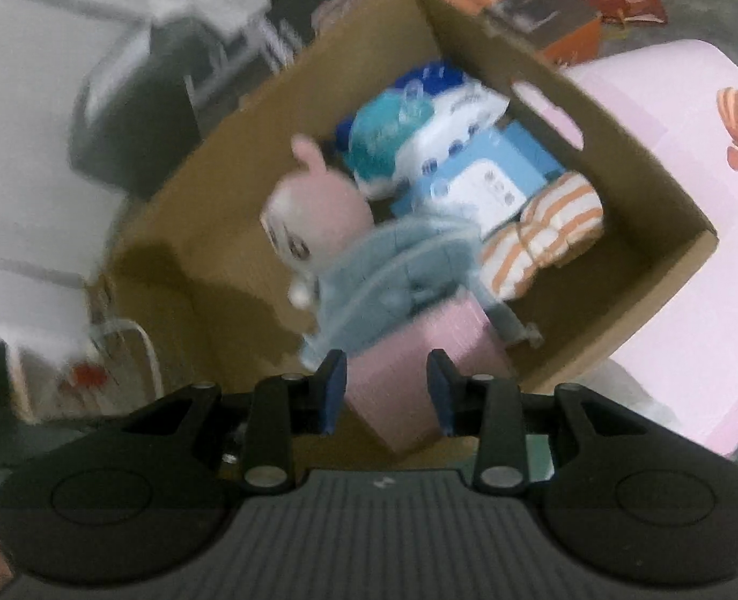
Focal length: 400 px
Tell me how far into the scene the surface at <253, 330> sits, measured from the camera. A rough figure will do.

398 mm

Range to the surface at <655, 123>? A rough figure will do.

262 mm

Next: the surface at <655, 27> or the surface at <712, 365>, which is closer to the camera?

the surface at <712, 365>

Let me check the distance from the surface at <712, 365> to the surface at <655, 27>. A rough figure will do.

921 mm

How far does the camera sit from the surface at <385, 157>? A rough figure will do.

315 mm

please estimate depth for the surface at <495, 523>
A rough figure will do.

49 mm

